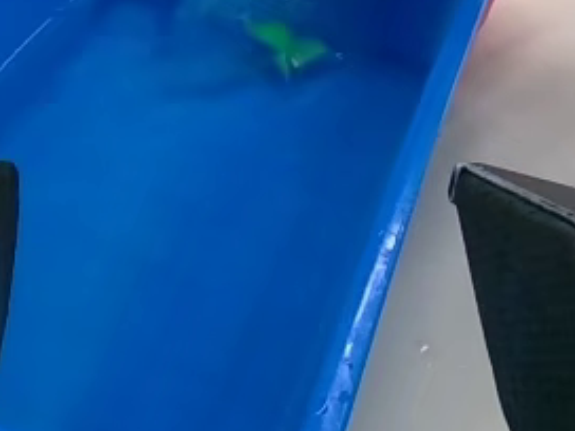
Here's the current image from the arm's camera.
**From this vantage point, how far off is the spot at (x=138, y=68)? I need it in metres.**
0.388 m.

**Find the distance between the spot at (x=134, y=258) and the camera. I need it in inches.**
11.9 in.

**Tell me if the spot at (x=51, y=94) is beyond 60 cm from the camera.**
No.

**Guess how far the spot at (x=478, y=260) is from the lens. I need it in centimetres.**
9.8 cm.

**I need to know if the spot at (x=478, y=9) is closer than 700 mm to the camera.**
Yes.

